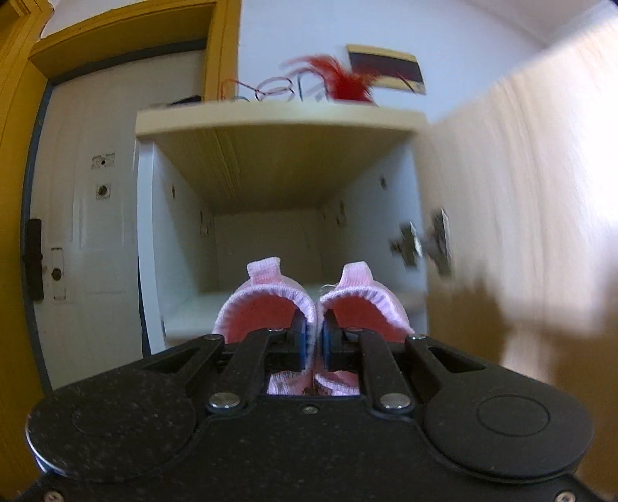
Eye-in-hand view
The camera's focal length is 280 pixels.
- Tell me the distance from the camera to the spot at [526, 90].
A) 18 centimetres
B) 12 centimetres
C) 5 centimetres
D) 8 centimetres
- B
- Please determine how far apart the spot at [370, 292] and the spot at [181, 283] are.
A) 25 centimetres
B) 9 centimetres
C) 18 centimetres
D) 13 centimetres
- A
- how far between the spot at [170, 160] and the spot at [526, 90]
A) 32 centimetres
B) 6 centimetres
C) 10 centimetres
D) 18 centimetres
- A
- closer one? the spot at [321, 48] / the spot at [181, 283]
A) the spot at [181, 283]
B) the spot at [321, 48]
- A
